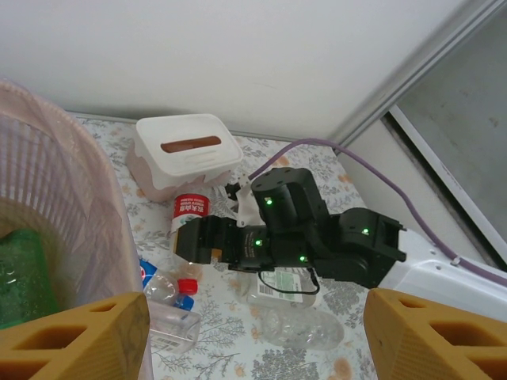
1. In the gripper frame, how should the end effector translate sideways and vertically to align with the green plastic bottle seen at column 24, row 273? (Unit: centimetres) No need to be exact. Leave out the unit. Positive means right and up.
(-17, -8)
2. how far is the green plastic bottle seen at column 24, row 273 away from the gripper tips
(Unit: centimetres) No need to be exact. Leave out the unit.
22
